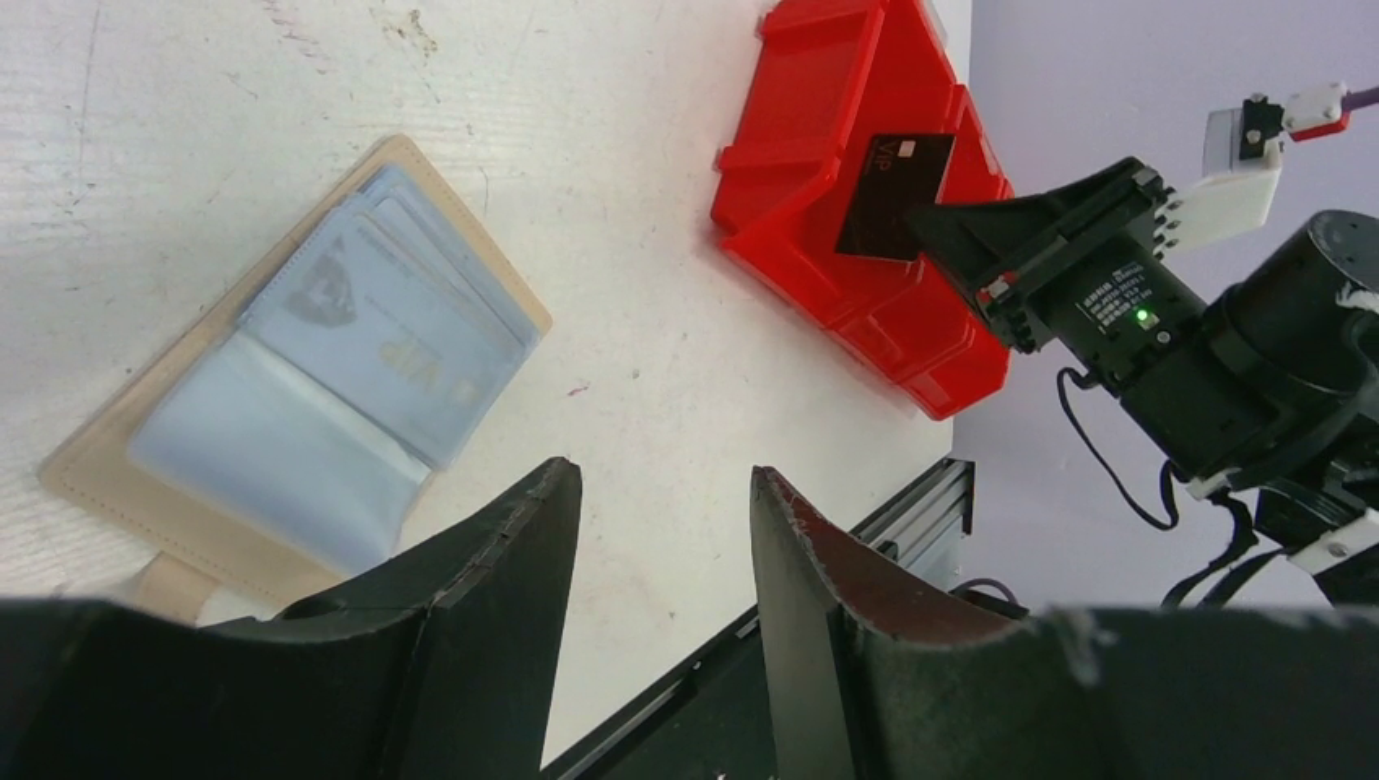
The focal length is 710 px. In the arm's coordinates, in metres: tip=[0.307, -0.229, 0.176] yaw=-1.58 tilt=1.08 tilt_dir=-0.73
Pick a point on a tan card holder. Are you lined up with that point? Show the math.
Tan card holder: at (88, 472)
Spot straight below the gripper: (331, 398)
Gap right in the picture ≈ -0.067 m
Gap up in the picture ≈ -0.016 m
Picture right, in the arm's axes = (cos(yaw), sin(yaw)) = (cos(-1.58), sin(-1.58)) = (-0.009, -1.000)
Picture up, in the arm's axes = (-sin(yaw), cos(yaw)) = (1.000, -0.009)
Move = gap right × picture right + gap up × picture up = -0.067 × (-0.009, -1.000) + (-0.016) × (1.000, -0.009) = (-0.015, 0.067) m
Target = tip + move = (0.307, -0.229) + (-0.015, 0.067) = (0.292, -0.162) m
Length of the move = √((-0.015)² + 0.067²) = 0.069 m
Lined up (within 0.02 m)? 0.069 ≥ 0.02, so no
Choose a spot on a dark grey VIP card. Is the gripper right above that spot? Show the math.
Dark grey VIP card: at (906, 158)
Spot straight below the gripper: (331, 398)
Gap right in the picture ≈ 0.322 m
Gap up in the picture ≈ 0.118 m
Picture right, in the arm's axes = (cos(yaw), sin(yaw)) = (cos(-1.58), sin(-1.58)) = (-0.009, -1.000)
Picture up, in the arm's axes = (-sin(yaw), cos(yaw)) = (1.000, -0.009)
Move = gap right × picture right + gap up × picture up = 0.322 × (-0.009, -1.000) + 0.118 × (1.000, -0.009) = (0.115, -0.323) m
Target = tip + move = (0.307, -0.229) + (0.115, -0.323) = (0.422, -0.552) m
Length of the move = √(0.115² + (-0.323)²) = 0.343 m
Lined up (within 0.02 m)? 0.343 ≥ 0.02, so no
